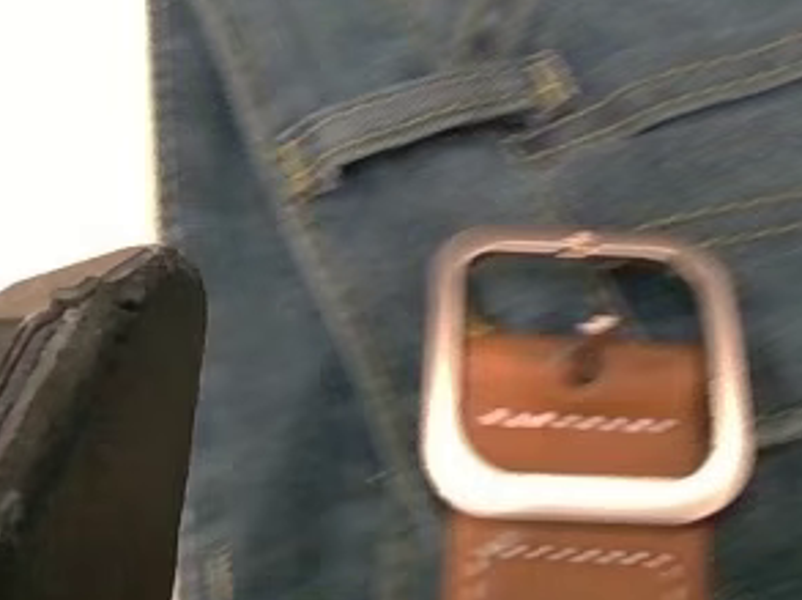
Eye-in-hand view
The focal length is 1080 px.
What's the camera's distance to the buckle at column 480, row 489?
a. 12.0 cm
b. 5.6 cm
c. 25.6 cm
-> a
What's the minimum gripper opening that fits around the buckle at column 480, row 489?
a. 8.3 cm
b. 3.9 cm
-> b
